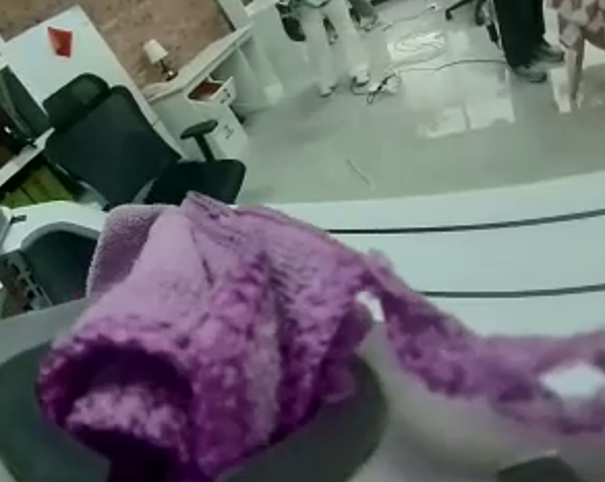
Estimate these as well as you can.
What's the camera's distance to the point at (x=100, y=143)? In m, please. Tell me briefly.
1.3 meters or so.

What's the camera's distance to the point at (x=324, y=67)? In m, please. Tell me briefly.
2.4 meters or so.

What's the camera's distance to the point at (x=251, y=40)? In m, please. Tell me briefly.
2.7 meters or so.

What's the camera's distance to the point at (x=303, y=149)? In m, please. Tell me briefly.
2.2 meters or so.

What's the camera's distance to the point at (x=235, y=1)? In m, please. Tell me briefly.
2.9 meters or so.

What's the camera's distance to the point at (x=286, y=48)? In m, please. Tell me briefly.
3.2 meters or so.

